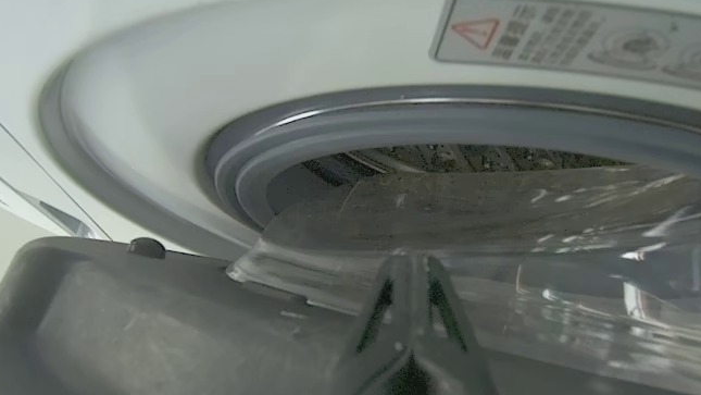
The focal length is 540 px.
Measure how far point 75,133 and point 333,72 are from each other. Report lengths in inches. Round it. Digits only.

5

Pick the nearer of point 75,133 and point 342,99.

point 342,99

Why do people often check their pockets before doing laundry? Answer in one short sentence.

They check so that things like tissues, coins or phones don't get washed by mistake.

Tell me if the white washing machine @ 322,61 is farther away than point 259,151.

No

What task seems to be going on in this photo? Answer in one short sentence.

The gripper seems to be opening or closing the door of a front-loading washing machine.

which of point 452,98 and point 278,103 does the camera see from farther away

point 278,103

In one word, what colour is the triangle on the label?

Red

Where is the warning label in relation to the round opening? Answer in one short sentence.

The warning label is above the round opening, on the white front panel.

